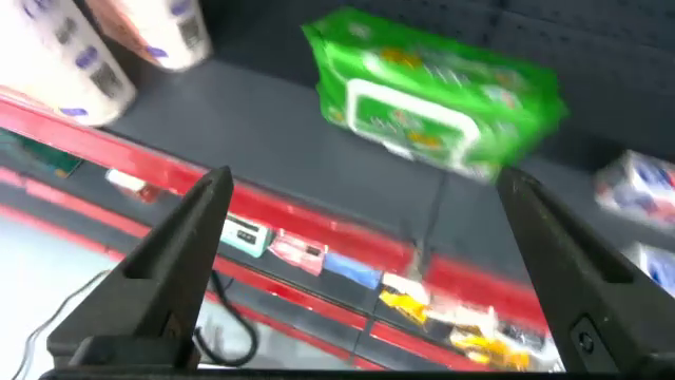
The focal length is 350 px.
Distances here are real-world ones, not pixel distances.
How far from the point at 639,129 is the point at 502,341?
387 mm

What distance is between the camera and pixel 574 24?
1.294 ft

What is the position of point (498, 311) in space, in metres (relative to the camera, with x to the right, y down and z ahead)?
(0.149, 0.111, 0.315)

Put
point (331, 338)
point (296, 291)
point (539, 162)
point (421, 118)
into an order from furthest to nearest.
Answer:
point (331, 338) → point (296, 291) → point (539, 162) → point (421, 118)

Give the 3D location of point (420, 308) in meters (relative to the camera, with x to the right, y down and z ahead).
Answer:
(0.164, 0.228, 0.665)

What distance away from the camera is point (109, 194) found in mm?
793

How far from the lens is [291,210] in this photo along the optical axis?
0.33 m

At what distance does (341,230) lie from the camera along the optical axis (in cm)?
32.5

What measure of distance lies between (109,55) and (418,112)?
305 mm

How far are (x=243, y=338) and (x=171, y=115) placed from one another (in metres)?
0.90

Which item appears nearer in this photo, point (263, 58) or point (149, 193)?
point (263, 58)

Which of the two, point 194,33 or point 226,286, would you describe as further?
point 226,286

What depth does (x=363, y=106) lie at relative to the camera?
1.033ft

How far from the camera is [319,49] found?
300 mm

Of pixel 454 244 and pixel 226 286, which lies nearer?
pixel 454 244

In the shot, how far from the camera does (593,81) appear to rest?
0.42 meters

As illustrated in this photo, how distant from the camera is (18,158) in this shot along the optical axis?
2.783 feet

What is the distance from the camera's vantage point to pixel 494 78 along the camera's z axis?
27.5cm

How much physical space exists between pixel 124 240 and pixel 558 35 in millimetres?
1184

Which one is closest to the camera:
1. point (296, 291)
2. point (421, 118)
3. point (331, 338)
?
point (421, 118)

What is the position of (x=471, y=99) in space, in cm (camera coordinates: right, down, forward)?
(10.6, -6.9, 26.7)

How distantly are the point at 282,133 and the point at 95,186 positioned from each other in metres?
0.66

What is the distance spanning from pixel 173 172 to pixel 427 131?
260mm
